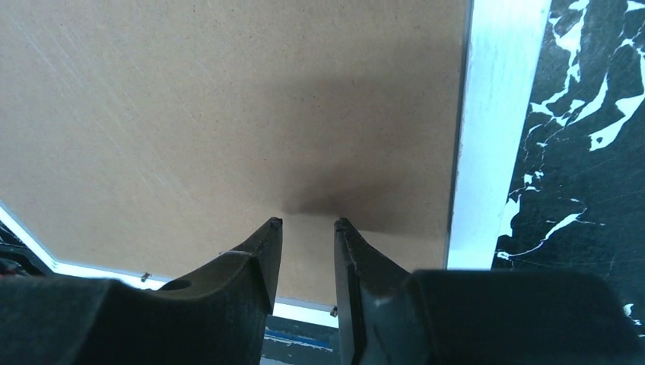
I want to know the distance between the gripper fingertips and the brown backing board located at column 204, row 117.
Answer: I estimate 2.5in.
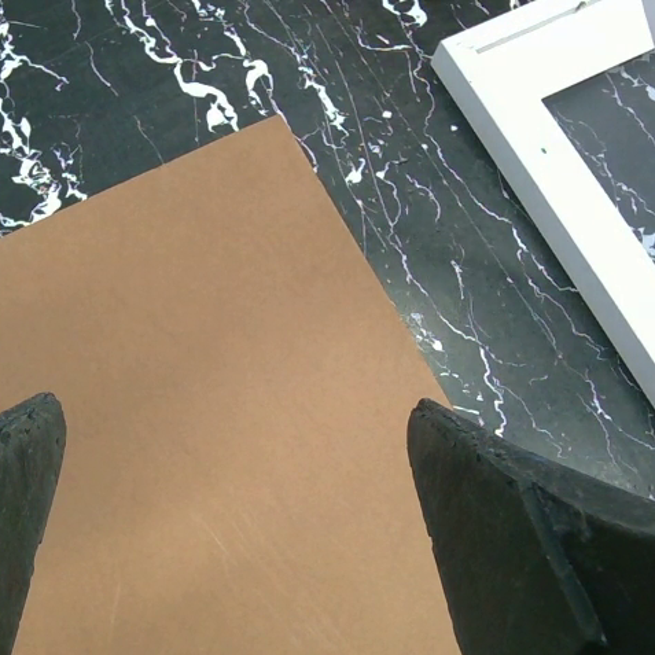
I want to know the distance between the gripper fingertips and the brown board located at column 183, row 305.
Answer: I estimate 9.8in.
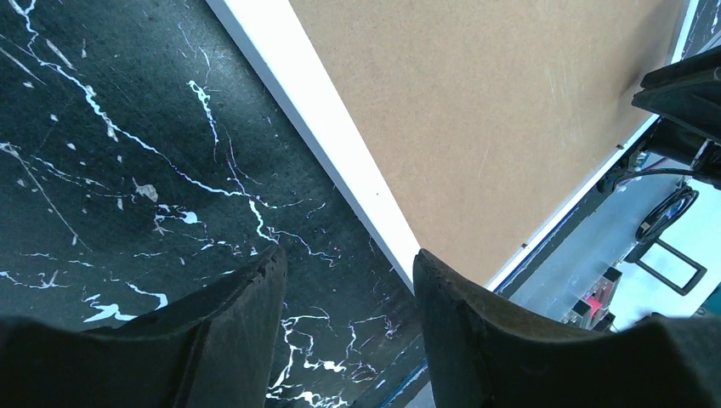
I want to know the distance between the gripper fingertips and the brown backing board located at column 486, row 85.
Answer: I estimate 5.0in.
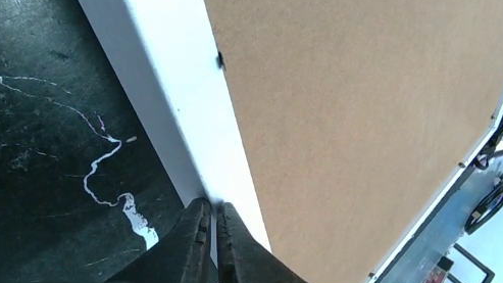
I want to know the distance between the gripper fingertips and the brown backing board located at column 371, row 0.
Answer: I estimate 3.8in.
